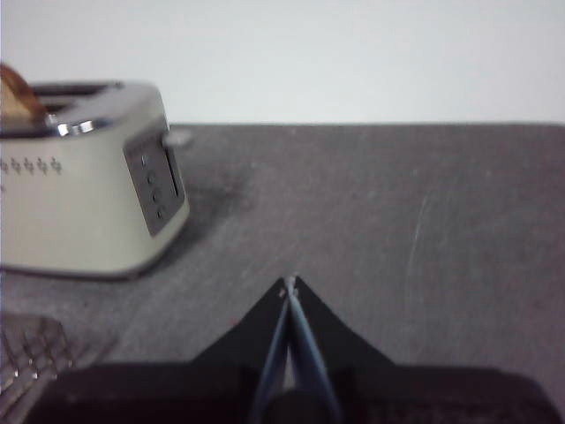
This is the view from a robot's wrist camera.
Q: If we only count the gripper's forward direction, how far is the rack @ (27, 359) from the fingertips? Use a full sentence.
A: Ignoring sideways offset, the rack @ (27, 359) is ahead of the fingertips along the tool axis by 0.173 meters.
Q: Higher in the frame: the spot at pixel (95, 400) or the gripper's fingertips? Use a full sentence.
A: In the frame, the gripper's fingertips appear higher than the spot at pixel (95, 400).
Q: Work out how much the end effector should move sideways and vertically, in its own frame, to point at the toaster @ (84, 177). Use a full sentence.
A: The in-plane displacement from the gripper axis to the toaster @ (84, 177) amounts to 0.180 meters left and 0.027 meters down.
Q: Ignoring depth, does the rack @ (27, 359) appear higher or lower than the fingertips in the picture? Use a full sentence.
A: The rack @ (27, 359) is lower in the picture.
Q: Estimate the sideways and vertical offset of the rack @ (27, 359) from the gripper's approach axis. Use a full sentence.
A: The alignment correction needed for the rack @ (27, 359) in gripper coordinates is 0.229 meters left and 0.175 meters down.
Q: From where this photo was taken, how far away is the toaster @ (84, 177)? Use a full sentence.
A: The toaster @ (84, 177) appears at a camera distance of 0.350 meters.
